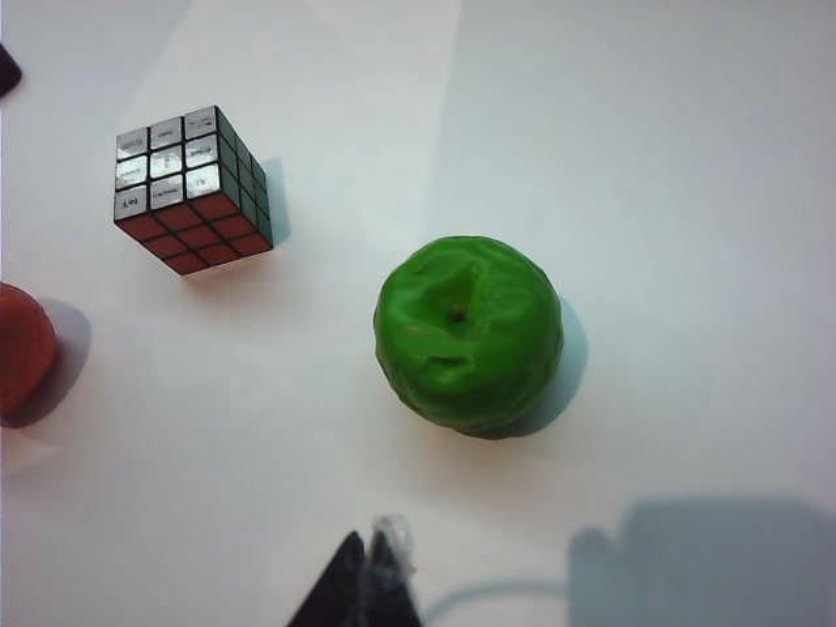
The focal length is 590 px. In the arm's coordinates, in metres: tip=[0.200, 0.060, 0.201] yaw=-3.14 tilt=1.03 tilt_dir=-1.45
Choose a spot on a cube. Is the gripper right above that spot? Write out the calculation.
Cube: at (190, 199)
Where the gripper would land: (485, 586)
Error right in the image: about -0.133 m
Error up in the image: about 0.165 m
Image right, in the arm's axes = (cos(yaw), sin(yaw)) = (cos(-3.14), sin(-3.14)) = (-1.000, -0.002)
Image up, in the arm's axes = (-sin(yaw), cos(yaw)) = (0.002, -1.000)
Move = error right * image right + error up * image up = -0.133 * (-1.000, -0.002) + 0.165 * (0.002, -1.000) = (0.133, -0.165) m
Target = tip + move = (0.200, 0.060) + (0.133, -0.165) = (0.333, -0.105) m
Distance to move = sqrt(0.133^2 + (-0.165)^2) = 0.212 m
Lined up (within 0.02 m)? 0.212 >= 0.02, so no
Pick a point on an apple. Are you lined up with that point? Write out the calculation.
Apple: at (468, 329)
Where the gripper would land: (485, 586)
Error right in the image: about 0.003 m
Error up in the image: about 0.085 m
Image right, in the arm's axes = (cos(yaw), sin(yaw)) = (cos(-3.14), sin(-3.14)) = (-1.000, -0.002)
Image up, in the arm's axes = (-sin(yaw), cos(yaw)) = (0.002, -1.000)
Move = error right * image right + error up * image up = 0.003 * (-1.000, -0.002) + 0.085 * (0.002, -1.000) = (-0.003, -0.085) m
Target = tip + move = (0.200, 0.060) + (-0.003, -0.085) = (0.197, -0.025) m
Distance to move = sqrt((-0.003)^2 + (-0.085)^2) = 0.085 m
Lined up (within 0.02 m)? 0.085 >= 0.02, so no
